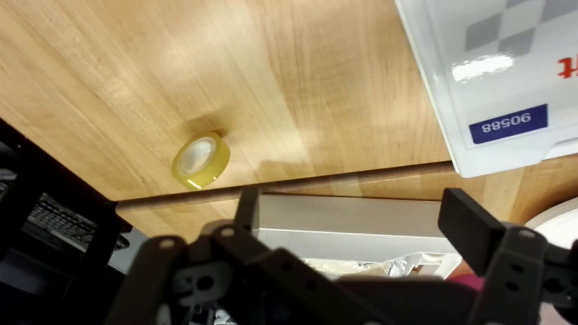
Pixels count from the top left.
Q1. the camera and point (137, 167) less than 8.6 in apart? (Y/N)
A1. N

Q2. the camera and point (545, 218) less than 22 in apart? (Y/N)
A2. Y

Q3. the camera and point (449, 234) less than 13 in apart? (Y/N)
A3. Y

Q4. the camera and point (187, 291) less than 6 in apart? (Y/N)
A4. Y

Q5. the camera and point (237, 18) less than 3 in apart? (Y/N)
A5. N

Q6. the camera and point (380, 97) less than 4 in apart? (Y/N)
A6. N

